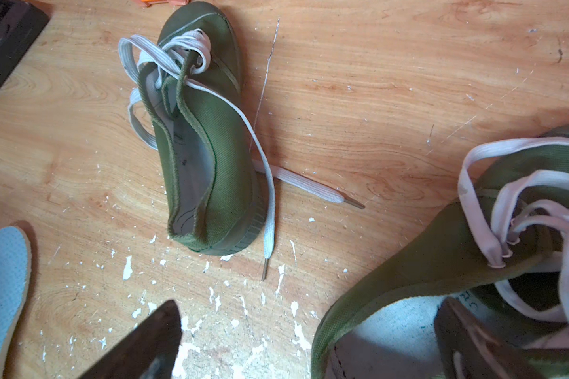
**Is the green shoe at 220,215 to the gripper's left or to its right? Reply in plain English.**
The side of the gripper that the green shoe at 220,215 is on is the left.

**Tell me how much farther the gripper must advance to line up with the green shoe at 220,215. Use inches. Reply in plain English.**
To be level with the green shoe at 220,215, the gripper must still advance 3.6 in.

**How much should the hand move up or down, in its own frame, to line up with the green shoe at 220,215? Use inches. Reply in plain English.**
The up/down move of the end effector in its own frame that lines it up with the green shoe at 220,215 is 1.2 in down.

